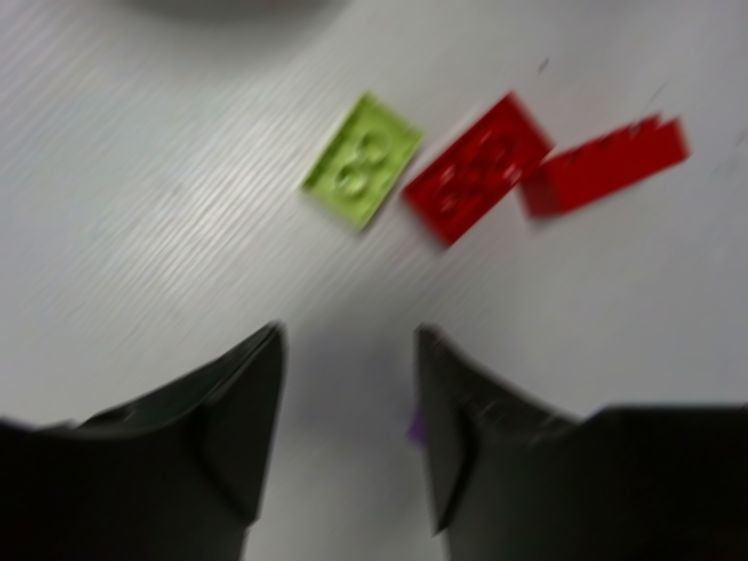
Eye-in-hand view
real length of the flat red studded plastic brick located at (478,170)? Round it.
6 cm
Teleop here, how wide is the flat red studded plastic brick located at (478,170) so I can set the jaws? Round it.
3 cm
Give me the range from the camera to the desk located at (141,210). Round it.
20 cm
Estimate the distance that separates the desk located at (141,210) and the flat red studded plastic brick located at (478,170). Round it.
15 cm
